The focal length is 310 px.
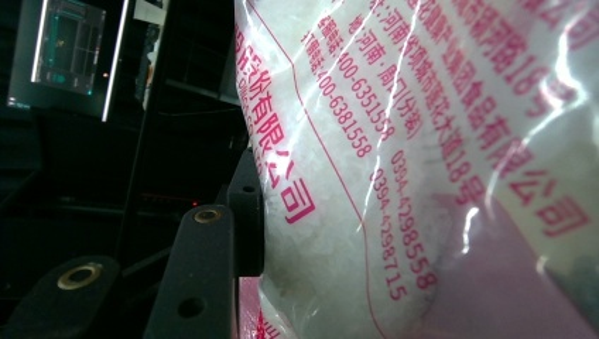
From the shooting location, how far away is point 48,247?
1322mm

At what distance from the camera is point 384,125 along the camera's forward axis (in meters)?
0.06

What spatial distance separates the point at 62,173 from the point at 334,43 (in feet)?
6.35

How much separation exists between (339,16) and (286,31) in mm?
13

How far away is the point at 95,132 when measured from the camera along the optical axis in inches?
60.63

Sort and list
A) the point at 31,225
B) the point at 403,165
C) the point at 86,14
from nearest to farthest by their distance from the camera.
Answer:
the point at 403,165 < the point at 31,225 < the point at 86,14

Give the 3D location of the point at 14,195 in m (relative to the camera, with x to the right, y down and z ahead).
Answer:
(-1.337, 0.121, 1.429)

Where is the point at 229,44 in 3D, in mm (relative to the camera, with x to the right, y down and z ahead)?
(-389, -696, 1696)

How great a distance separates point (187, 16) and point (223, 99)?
0.48 m

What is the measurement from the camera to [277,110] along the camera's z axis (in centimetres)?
6.7

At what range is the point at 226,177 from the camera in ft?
6.26

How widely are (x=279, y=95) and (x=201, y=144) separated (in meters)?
1.80

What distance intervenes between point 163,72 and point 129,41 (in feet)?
2.02

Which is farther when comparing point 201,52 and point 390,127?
point 201,52

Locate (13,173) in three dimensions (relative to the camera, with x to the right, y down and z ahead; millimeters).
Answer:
(-1702, 19, 1810)

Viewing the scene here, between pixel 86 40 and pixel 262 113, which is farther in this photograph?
pixel 86 40

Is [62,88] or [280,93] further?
[62,88]

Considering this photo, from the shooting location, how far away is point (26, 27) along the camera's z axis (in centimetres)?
137.9

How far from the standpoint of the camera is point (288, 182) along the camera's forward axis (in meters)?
0.06

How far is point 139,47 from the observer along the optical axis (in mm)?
1498

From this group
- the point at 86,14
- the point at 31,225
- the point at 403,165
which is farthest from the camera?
the point at 86,14

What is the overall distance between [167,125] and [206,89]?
1.024ft

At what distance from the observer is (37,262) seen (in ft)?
4.24
